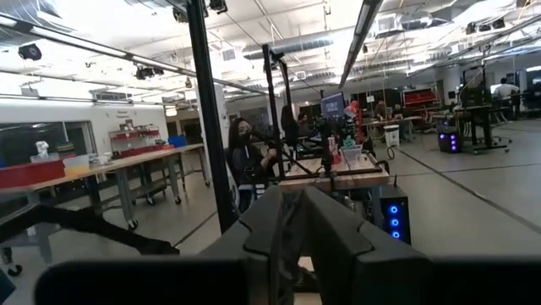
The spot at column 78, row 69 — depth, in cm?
about 506.7 centimetres
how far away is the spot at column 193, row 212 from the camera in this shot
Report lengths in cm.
about 420.2 centimetres
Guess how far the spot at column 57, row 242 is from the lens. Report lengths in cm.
about 371.6 centimetres
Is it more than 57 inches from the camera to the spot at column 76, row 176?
yes
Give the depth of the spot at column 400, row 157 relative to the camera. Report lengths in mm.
about 5755 millimetres
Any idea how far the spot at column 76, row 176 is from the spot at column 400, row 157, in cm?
about 560.2 centimetres
